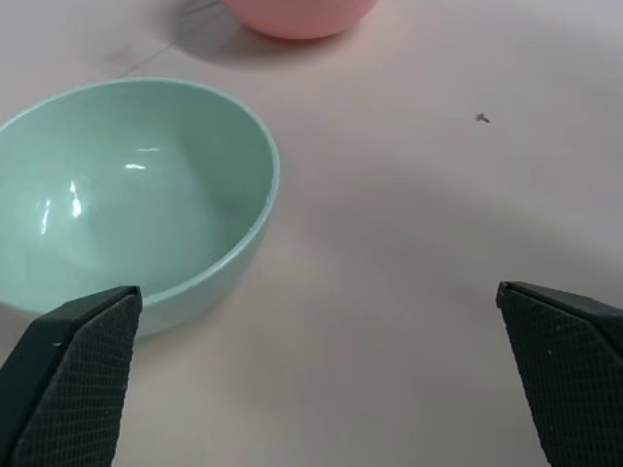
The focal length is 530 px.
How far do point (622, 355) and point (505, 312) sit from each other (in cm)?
3.1

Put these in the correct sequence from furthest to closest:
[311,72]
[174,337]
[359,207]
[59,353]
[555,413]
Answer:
[311,72], [359,207], [174,337], [555,413], [59,353]

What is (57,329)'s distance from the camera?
7.2 centimetres

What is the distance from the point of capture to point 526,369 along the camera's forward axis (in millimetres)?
96

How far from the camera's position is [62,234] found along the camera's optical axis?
0.254 m

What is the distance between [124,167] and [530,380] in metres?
0.239

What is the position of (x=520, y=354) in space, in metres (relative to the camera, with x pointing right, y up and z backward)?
(0.037, -0.022, -0.098)

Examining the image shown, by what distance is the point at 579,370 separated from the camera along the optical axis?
80 millimetres

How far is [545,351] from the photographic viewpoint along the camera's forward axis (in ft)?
0.291

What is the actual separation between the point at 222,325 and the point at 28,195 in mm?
117

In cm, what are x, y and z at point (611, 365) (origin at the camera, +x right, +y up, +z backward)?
(4.0, -1.8, -7.2)

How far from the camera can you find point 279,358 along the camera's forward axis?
0.223 m

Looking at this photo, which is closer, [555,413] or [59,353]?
[59,353]

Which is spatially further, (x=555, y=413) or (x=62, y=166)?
(x=62, y=166)

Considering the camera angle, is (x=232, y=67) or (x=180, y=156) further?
(x=232, y=67)

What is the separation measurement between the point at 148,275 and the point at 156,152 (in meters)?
0.070

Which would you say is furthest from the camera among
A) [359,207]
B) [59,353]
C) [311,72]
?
[311,72]

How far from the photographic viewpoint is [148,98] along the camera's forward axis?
10.40 inches

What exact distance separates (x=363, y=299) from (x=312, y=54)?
0.661ft

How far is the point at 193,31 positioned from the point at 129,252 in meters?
0.211

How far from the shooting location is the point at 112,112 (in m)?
0.267

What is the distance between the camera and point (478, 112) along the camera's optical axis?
334mm

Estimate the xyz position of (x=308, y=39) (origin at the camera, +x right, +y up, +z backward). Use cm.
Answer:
(-0.2, 13.7, -38.3)
